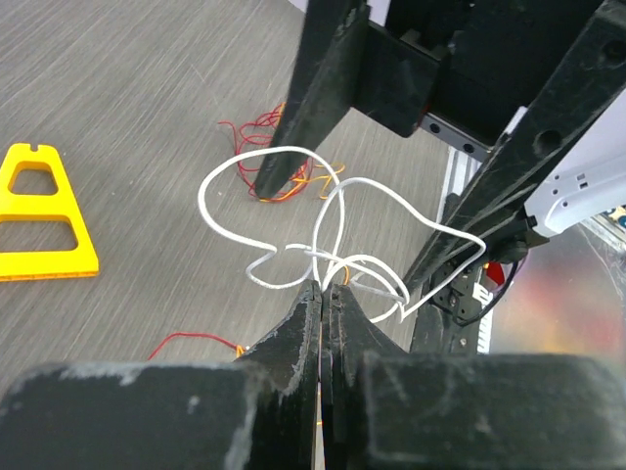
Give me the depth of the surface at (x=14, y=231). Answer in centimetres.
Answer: about 37.6 cm
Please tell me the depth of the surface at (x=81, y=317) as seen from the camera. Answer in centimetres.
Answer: about 37.5 cm
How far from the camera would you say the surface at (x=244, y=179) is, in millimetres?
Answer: about 505 mm
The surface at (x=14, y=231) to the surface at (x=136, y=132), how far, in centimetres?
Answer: about 15.5 cm
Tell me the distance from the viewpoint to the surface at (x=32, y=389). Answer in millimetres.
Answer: about 33 mm
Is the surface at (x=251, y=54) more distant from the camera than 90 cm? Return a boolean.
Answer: false
